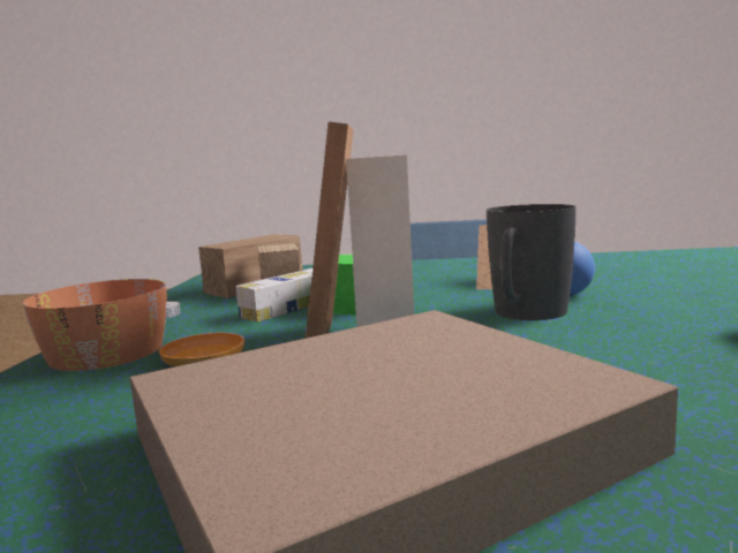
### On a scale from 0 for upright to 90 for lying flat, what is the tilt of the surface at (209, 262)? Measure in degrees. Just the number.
0

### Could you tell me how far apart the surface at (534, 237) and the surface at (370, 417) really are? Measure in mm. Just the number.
333

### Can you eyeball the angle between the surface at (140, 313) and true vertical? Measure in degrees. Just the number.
7

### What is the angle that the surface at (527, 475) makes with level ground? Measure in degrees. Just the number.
90

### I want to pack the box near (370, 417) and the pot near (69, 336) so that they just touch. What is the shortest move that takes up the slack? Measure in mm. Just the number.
154

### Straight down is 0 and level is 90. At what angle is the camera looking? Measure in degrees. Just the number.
79

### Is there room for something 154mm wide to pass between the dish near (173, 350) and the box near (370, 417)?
No

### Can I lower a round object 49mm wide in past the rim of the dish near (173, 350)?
Yes

